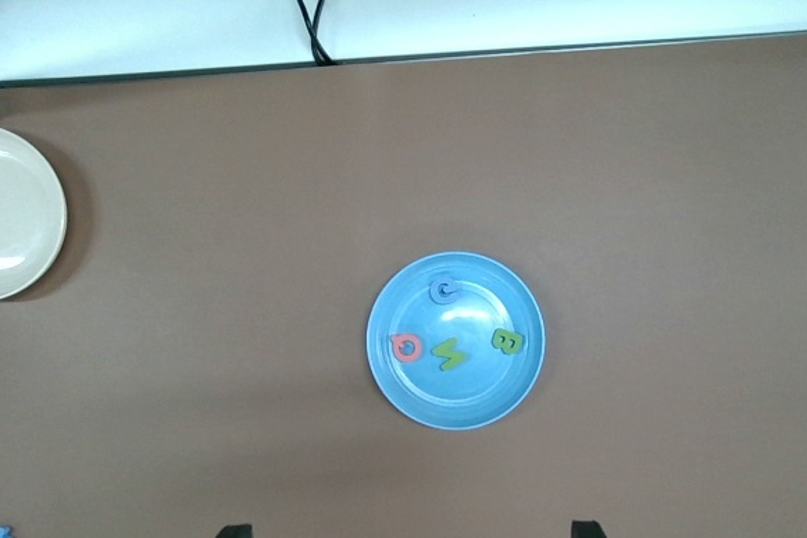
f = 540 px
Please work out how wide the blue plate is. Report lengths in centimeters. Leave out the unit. 19.9
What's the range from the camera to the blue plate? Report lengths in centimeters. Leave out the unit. 61.8
